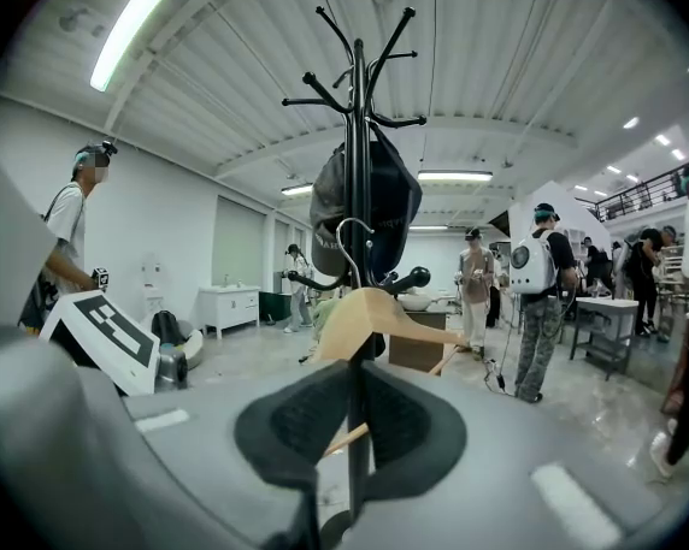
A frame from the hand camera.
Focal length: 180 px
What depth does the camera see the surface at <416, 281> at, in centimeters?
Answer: Approximately 17.6 cm
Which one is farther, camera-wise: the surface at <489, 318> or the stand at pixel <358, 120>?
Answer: The surface at <489, 318>
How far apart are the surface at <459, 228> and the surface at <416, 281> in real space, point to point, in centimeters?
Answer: Approximately 518.7 cm
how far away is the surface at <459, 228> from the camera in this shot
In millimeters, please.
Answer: Approximately 4232 mm
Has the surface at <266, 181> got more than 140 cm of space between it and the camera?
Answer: Yes
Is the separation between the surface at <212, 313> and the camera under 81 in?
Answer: No
